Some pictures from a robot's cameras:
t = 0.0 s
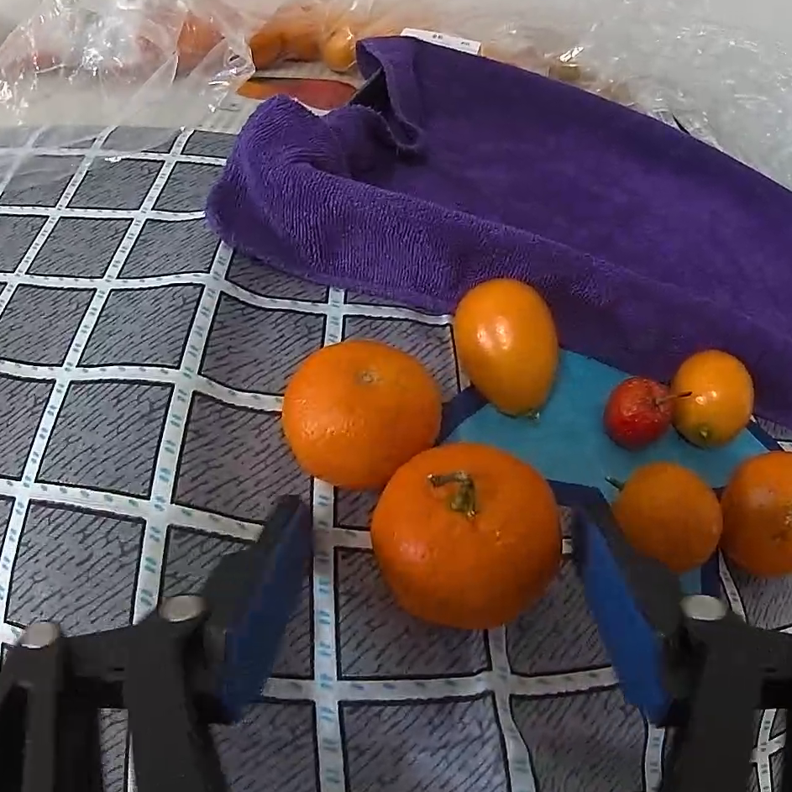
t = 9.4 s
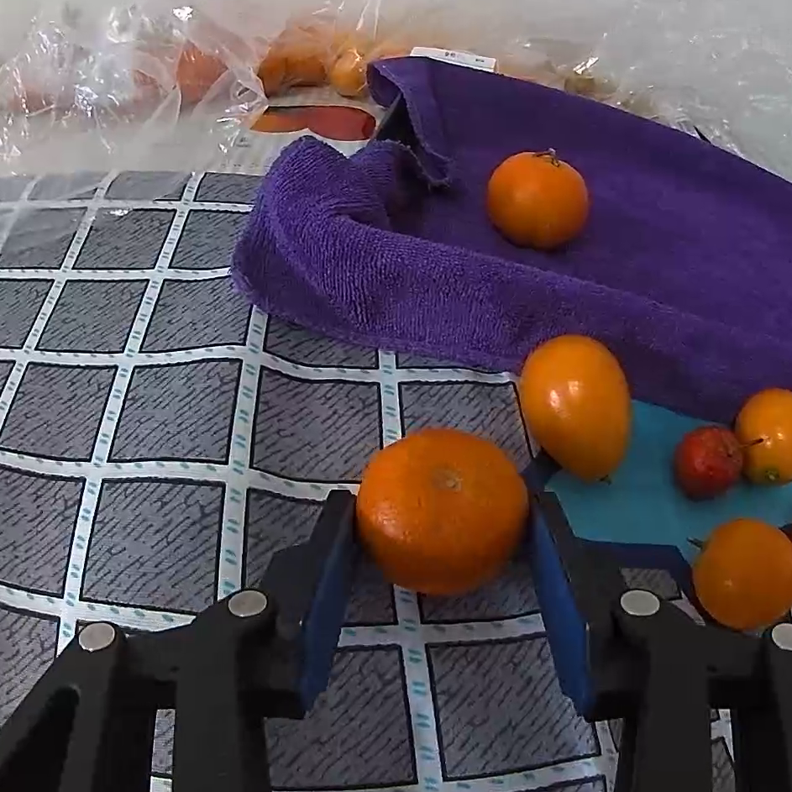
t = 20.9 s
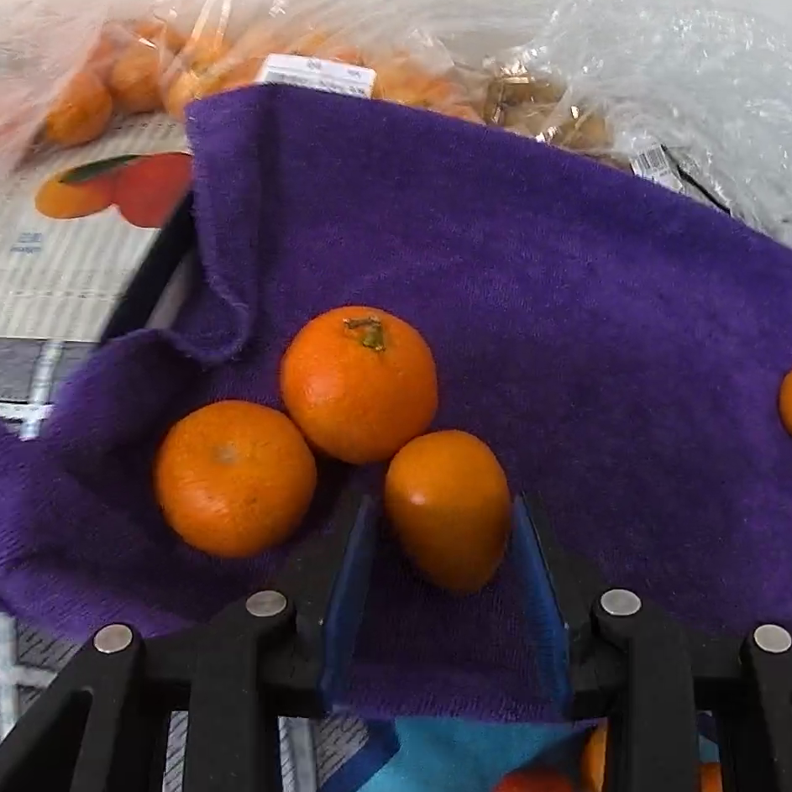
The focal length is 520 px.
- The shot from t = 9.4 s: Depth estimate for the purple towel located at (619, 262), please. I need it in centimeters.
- The purple towel located at (619, 262) has a depth from the camera of 21.7 centimetres.
